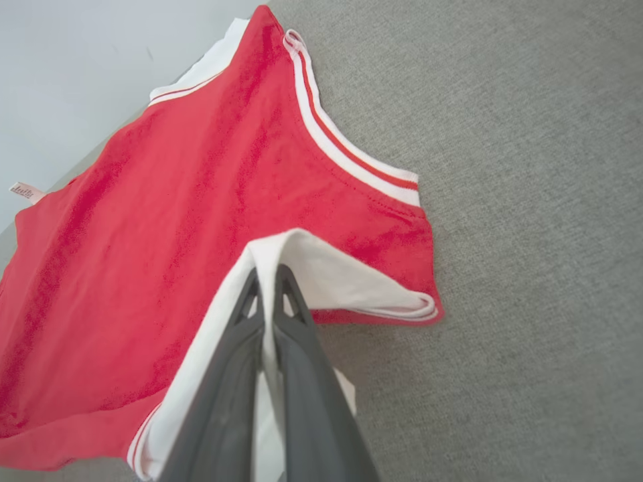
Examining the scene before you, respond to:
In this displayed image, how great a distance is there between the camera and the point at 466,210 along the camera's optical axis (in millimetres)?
156

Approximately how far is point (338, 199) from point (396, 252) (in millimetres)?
44

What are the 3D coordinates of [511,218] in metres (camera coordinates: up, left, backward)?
(0.009, -0.079, -0.148)

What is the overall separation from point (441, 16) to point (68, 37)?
0.522 m

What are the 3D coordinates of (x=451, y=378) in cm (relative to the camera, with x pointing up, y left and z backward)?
(-5.5, -5.2, -13.4)

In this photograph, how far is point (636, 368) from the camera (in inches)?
4.55

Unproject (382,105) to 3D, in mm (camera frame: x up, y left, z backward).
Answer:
(78, -34, -200)

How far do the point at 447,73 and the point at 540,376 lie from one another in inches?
6.10

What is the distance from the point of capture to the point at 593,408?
4.56 inches

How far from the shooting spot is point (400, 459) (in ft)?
0.430

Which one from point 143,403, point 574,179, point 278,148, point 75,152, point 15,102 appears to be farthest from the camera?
point 75,152

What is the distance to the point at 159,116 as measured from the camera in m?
0.294

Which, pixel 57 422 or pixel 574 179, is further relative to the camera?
pixel 57 422

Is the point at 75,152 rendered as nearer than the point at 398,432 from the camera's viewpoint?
No

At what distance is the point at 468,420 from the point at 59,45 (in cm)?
65.2

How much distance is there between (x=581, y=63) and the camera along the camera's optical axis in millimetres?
164

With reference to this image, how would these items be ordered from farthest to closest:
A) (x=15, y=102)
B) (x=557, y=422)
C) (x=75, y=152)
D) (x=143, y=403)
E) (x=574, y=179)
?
1. (x=75, y=152)
2. (x=15, y=102)
3. (x=143, y=403)
4. (x=574, y=179)
5. (x=557, y=422)

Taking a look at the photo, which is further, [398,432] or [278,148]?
[278,148]

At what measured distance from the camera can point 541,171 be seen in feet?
0.497

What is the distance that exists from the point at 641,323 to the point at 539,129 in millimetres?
88

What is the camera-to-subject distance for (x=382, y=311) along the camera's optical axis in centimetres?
14.3

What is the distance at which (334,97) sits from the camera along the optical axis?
0.720 feet

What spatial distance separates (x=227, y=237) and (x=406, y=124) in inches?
4.71
